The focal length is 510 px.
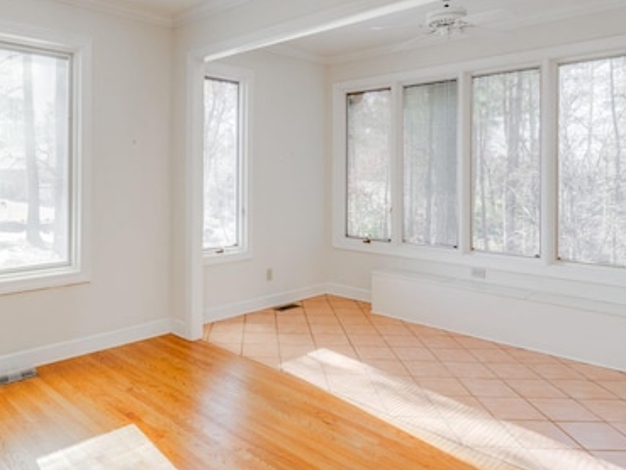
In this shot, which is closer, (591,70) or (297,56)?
(591,70)

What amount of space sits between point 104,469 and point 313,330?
2.54 metres

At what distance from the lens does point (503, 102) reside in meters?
4.88

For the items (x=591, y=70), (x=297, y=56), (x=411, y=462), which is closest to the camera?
(x=411, y=462)

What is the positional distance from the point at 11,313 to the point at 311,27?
2796 mm

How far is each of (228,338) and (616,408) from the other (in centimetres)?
262

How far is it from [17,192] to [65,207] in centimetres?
38

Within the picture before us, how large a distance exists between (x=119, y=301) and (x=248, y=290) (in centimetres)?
149

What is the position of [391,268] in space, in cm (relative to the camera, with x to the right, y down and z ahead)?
(76, 33, 560)

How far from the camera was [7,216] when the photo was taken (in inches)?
130

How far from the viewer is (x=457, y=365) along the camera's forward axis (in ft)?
13.3

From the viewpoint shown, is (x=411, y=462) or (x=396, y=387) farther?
(x=396, y=387)

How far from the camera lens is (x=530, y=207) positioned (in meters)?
4.83

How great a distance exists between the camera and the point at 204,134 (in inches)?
173

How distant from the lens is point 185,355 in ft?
12.8

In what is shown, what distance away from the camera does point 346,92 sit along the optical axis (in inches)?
228

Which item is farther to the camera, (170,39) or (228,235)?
(228,235)

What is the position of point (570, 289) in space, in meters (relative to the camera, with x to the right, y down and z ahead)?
(2.03, 0.41, 4.64)

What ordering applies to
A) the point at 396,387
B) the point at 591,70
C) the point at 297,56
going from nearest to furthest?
1. the point at 396,387
2. the point at 591,70
3. the point at 297,56

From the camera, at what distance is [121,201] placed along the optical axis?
3922 millimetres

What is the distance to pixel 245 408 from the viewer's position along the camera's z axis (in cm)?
312

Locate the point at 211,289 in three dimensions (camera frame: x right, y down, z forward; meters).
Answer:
(-0.98, 0.51, 4.84)

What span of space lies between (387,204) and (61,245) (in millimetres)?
3352
